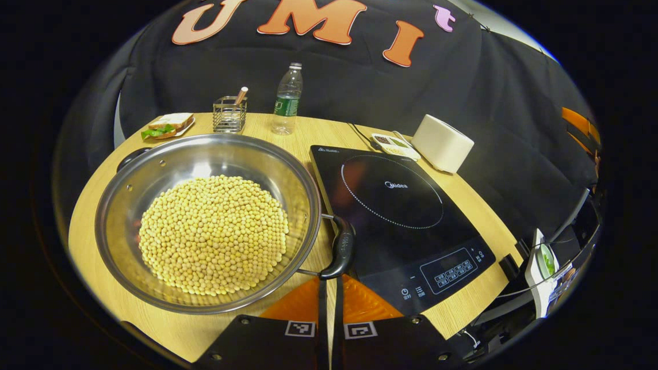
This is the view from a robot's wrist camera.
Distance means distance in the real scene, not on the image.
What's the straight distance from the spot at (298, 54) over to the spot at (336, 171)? 0.594 meters
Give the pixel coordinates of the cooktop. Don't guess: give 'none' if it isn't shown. (404, 220)
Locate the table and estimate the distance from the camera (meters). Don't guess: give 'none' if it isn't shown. (473, 208), 0.426 meters
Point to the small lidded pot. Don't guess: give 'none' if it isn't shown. none
